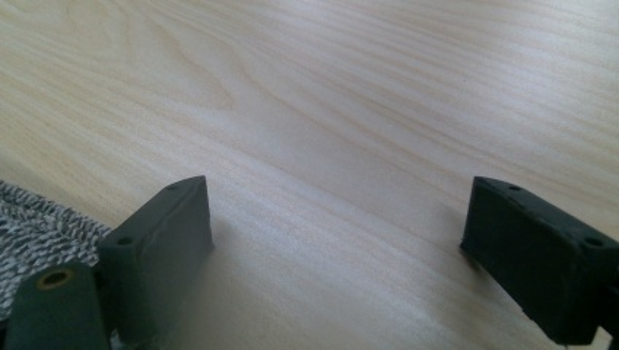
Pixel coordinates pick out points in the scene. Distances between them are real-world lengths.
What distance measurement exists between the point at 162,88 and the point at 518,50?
0.16 meters

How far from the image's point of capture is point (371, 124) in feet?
0.41

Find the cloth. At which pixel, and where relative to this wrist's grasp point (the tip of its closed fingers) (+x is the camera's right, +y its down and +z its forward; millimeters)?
[35,219], offset (-82, 6, -28)

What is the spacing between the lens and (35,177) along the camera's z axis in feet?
0.37

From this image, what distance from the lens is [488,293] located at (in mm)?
94

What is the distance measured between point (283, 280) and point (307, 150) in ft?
0.15

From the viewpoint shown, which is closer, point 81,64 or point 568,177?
point 568,177

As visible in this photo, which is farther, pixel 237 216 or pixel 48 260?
pixel 237 216

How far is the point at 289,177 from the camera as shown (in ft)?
0.37

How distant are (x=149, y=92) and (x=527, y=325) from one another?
157mm

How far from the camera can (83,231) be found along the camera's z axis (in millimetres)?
85

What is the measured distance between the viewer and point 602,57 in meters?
0.14

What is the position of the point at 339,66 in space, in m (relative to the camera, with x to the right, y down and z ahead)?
(0.013, -0.048, 0.139)

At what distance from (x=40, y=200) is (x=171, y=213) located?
54mm

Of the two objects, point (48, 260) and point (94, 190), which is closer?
point (48, 260)

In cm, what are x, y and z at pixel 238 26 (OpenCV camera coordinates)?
(-3.4, -7.1, 15.2)

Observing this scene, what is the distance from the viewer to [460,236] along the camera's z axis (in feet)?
0.34

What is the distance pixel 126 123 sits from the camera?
0.411ft
